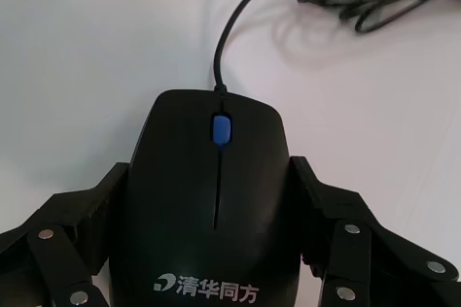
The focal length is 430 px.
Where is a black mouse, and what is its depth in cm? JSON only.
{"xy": [204, 262], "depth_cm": 12.0}
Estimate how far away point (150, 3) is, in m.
0.23
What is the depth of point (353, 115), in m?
0.21
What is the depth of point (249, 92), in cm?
21.2
